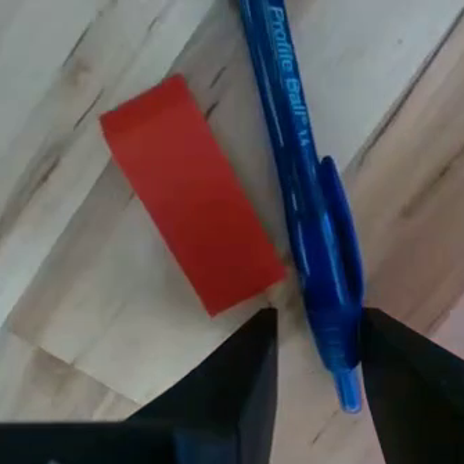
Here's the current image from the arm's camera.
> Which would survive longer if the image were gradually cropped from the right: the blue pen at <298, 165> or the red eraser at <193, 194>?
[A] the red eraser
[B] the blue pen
[A]
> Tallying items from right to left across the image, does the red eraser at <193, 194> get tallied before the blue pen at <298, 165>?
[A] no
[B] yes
[A]
